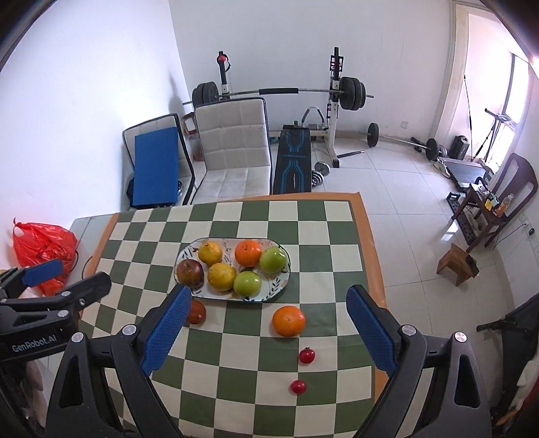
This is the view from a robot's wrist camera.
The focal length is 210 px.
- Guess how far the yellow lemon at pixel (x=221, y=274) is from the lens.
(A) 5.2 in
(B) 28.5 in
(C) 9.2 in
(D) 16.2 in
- (D) 16.2 in
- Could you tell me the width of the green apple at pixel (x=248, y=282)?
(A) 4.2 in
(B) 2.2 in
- (B) 2.2 in
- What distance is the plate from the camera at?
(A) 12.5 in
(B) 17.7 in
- (B) 17.7 in
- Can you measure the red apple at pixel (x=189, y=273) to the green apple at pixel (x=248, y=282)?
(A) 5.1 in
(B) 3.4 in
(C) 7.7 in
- (A) 5.1 in
